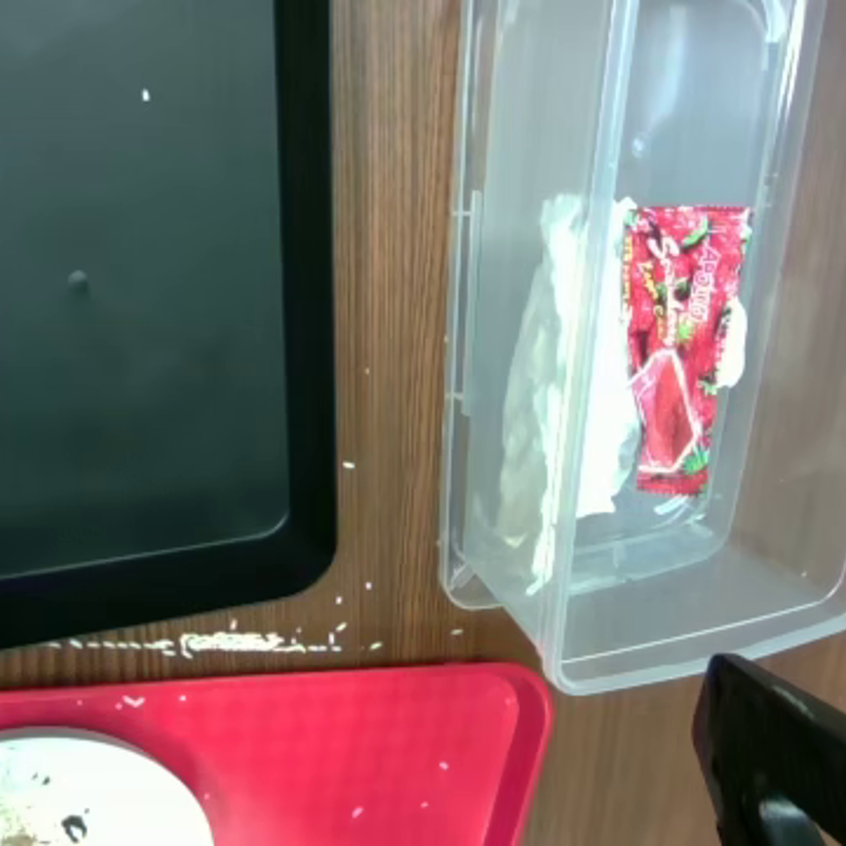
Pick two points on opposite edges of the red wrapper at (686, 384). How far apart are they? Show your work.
Physical span ≈ 12.9 cm
Edge pixels: (686, 207), (686, 494)
Apparent span = 494 - 207 = 287 px
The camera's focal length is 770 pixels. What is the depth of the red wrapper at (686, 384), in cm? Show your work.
Distance from the camera = focal length * physical span / apparent span = 770 * 12.9 / 287 = 34.6 cm
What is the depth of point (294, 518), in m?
0.360
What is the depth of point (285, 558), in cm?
36.3
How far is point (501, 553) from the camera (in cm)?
35.1
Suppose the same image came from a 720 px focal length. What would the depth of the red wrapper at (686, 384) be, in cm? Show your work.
Distance from the camera = focal length * physical span / apparent span = 720 * 12.9 / 287 = 32.4 cm
